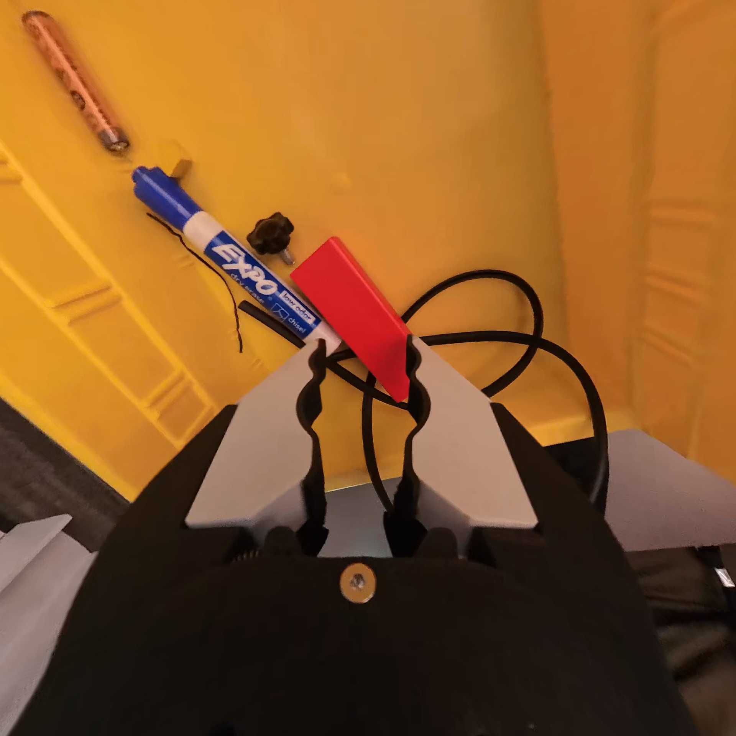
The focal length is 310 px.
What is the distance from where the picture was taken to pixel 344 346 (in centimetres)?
18.9

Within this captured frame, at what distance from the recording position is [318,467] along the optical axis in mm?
75

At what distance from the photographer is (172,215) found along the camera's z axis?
0.142m

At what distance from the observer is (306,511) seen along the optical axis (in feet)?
0.240

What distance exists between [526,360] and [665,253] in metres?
0.070

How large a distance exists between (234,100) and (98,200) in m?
0.071

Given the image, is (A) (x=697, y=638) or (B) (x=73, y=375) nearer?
(B) (x=73, y=375)

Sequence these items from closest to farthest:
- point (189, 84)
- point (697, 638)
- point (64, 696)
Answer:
1. point (64, 696)
2. point (189, 84)
3. point (697, 638)

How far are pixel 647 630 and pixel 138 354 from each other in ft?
0.557

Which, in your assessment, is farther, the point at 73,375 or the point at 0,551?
the point at 0,551

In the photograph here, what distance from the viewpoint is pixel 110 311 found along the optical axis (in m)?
0.124

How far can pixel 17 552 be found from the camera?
5.098ft

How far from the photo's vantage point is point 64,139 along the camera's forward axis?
123mm

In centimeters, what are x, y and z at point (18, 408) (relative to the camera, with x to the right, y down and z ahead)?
(-10.9, 1.3, 9.7)

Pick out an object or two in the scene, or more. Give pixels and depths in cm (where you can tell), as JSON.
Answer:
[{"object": "small black knob", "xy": [270, 236], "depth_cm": 14.3}, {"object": "thin black thread", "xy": [215, 270]}, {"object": "yellow bin", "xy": [398, 100], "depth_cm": 12.9}, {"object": "copper-coloured tube", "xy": [75, 79], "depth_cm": 12.4}, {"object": "red flat block", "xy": [350, 314], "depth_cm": 15.9}, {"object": "black cable", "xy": [517, 338]}]

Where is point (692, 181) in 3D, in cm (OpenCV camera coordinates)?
(8.9, -5.1, 8.5)

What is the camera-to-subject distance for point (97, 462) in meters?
0.110

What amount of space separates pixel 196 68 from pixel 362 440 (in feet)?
0.643
